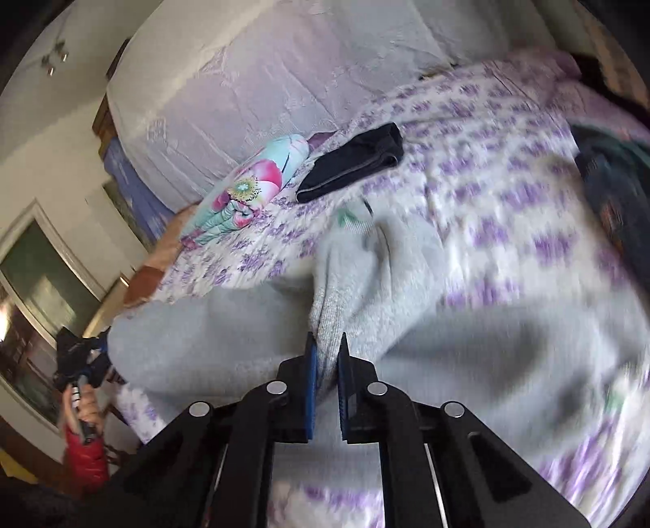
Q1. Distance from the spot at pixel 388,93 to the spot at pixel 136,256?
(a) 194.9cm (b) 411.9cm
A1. a

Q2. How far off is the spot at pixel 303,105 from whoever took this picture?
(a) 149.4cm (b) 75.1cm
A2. b

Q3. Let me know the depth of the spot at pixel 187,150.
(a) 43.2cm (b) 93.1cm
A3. b

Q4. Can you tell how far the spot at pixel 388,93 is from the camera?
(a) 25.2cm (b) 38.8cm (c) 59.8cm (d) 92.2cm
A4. c

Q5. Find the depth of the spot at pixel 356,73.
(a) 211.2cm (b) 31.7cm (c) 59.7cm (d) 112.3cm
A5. c

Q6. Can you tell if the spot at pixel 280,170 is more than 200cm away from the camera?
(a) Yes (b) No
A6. b

